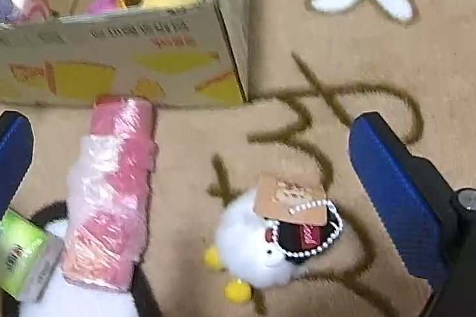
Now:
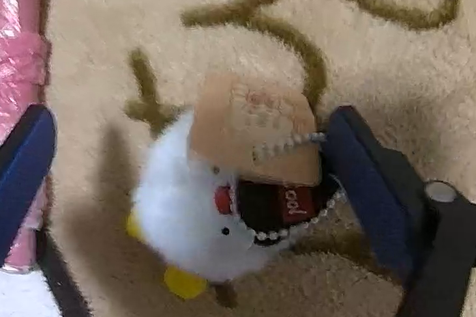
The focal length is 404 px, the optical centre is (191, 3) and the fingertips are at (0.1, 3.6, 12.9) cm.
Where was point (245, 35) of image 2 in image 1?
[285, 149]
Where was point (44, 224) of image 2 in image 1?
[140, 260]
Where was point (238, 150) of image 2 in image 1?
[280, 209]
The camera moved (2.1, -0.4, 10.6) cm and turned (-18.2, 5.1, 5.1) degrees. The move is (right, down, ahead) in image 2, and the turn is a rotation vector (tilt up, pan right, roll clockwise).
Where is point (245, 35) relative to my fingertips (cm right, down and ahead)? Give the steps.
Match in image 1: (285, 149)
Lens distortion: too large to triangulate
Depth by eye ≈ 15.8 cm
Right of the camera = (x - centre x) × depth / focal length = (245 - 191) × 15.8 / 404 = 2.1 cm
Down from the camera = (y - centre y) × depth / focal length = (35 - 3) × 15.8 / 404 = 1.3 cm
From the fingertips = (right, down, depth) - fingertips = (2.1, 1.3, 15.8) - (0.1, 3.6, 12.9) = (2.0, -2.3, 2.9) cm
Would the fingertips close on that exact spot? no
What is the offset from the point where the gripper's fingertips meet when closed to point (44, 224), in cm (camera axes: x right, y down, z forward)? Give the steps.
Match in image 1: (140, 260)
Lens distortion: too large to triangulate
Depth by eye ≈ 14.5 cm
Right of the camera ≈ -6.3 cm
Down from the camera ≈ 9.5 cm
From the fingertips = (right, down, depth) - fingertips = (-6.3, 9.5, 14.5) - (0.1, 3.6, 12.9) = (-6.4, 5.9, 1.6) cm
Would the fingertips close on that exact spot? no
